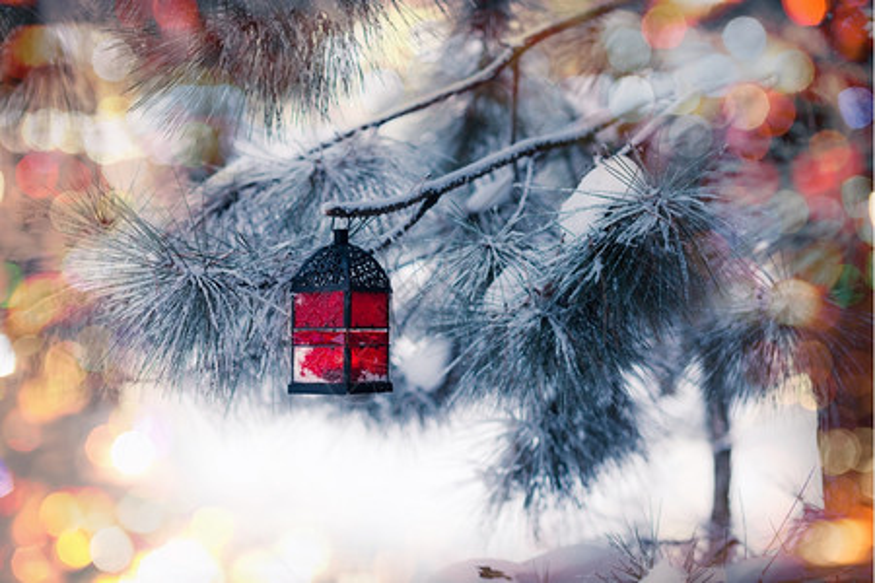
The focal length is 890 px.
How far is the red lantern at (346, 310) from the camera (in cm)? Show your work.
Endpoints: (342, 226), (342, 394)
Physical span ≈ 20.3 cm
Span in pixels = 394 − 226 = 168 px
Depth = focal length × physical span ÷ span in pixels = 890 × 20.3 ÷ 168 = 107.5 cm
